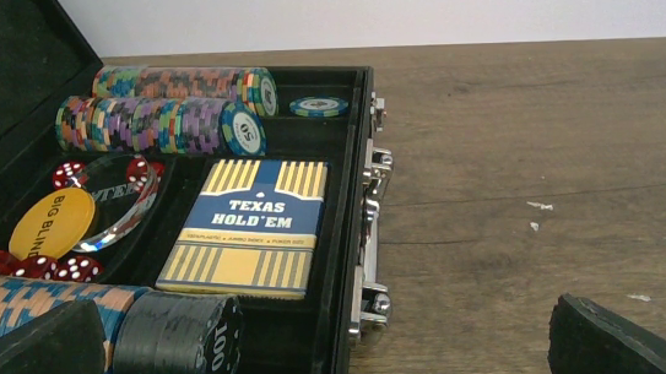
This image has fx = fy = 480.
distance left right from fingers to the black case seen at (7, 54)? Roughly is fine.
20 cm left.

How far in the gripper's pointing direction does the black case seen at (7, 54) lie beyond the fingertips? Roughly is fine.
23 cm.

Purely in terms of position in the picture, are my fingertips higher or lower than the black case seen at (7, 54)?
Lower.

